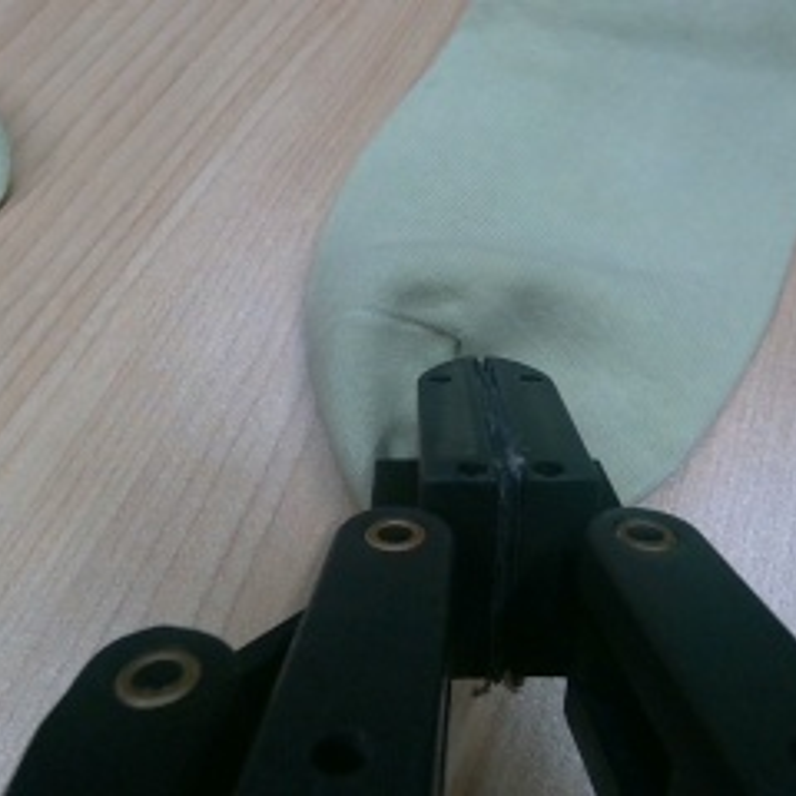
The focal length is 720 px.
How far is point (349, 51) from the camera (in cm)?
16.4
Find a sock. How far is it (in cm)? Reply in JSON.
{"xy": [575, 200], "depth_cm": 12.6}
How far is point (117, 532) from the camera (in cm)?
10.9
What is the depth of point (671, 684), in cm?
5.3
